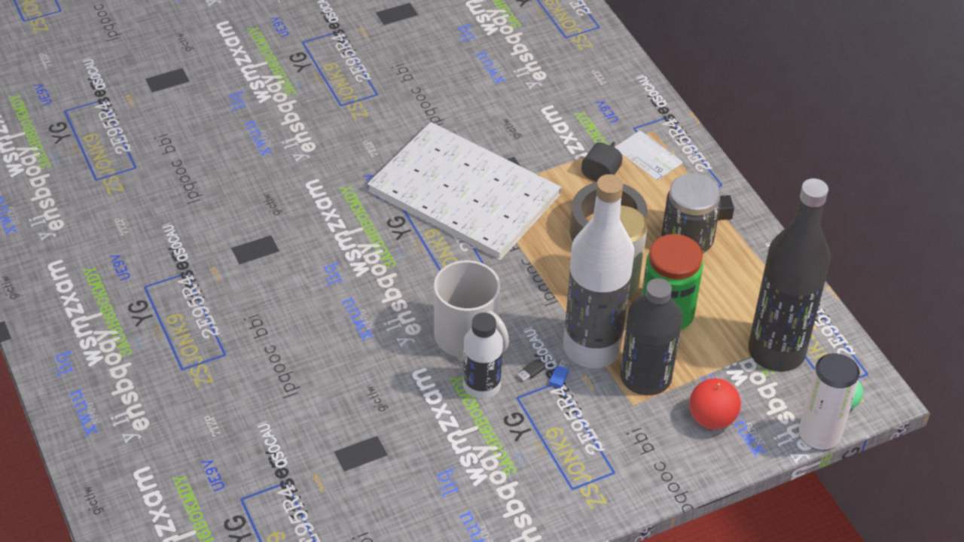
Q: I'm wondering whether the bottle near (651,340) is less wide than 0.03m. Return JSON.
A: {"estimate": false}
